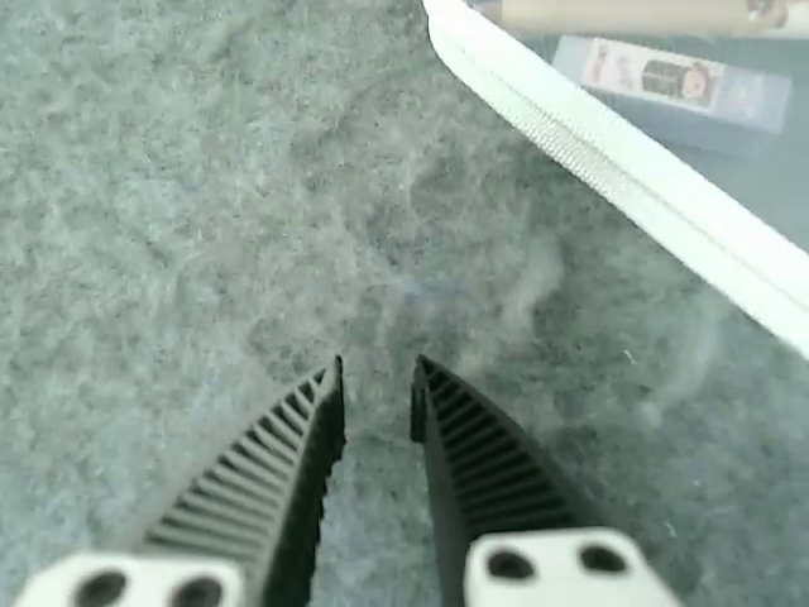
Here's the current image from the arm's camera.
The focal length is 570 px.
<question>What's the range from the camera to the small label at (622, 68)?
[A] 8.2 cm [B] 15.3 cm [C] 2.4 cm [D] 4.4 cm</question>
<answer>B</answer>
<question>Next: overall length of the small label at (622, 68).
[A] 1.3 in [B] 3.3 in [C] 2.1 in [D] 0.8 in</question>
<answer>A</answer>
